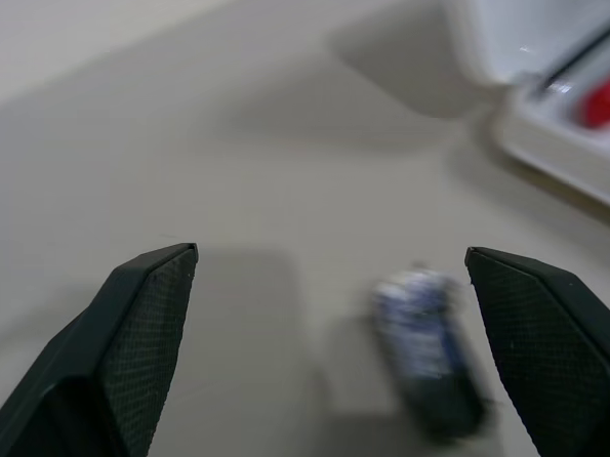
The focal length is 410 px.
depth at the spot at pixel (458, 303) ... 4.5 in.
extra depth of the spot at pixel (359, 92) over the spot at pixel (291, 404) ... 3.5 in.
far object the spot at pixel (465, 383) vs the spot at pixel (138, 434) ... The spot at pixel (465, 383).
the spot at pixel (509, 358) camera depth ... 3.2 in.
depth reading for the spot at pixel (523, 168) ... 5.9 in.
